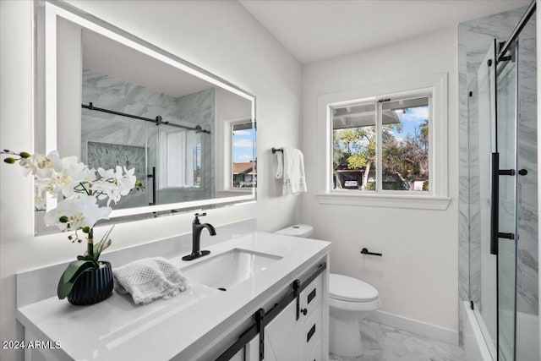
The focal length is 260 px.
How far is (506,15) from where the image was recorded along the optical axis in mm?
1827

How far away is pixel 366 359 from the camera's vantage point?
1773 millimetres

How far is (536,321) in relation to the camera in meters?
1.23

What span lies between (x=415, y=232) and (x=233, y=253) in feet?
5.18

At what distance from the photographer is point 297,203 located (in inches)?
99.6

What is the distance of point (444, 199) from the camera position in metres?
2.00

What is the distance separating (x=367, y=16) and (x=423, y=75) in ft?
2.21

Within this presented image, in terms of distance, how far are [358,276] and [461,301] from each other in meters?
0.76

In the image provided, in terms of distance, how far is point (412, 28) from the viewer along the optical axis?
79.7 inches

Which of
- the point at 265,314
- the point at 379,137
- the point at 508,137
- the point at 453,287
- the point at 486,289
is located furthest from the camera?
the point at 379,137

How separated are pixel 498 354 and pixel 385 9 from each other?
2.23 meters

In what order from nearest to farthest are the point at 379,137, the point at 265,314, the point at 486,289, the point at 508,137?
the point at 265,314 → the point at 508,137 → the point at 486,289 → the point at 379,137

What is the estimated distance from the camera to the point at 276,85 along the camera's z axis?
2180 mm

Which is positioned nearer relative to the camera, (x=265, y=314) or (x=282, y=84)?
(x=265, y=314)

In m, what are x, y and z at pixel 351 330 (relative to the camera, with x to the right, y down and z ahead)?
(0.57, 1.06, 1.80)

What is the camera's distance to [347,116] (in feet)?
8.38

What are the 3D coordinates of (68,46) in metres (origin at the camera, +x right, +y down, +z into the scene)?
(-0.70, -0.46, 0.89)

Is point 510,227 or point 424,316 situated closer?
point 510,227

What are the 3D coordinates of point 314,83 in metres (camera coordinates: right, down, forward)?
(0.45, -0.98, 2.59)

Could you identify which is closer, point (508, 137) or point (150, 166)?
point (150, 166)

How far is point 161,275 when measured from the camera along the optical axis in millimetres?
843

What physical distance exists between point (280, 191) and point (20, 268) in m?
1.67

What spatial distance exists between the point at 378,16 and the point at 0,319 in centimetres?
252
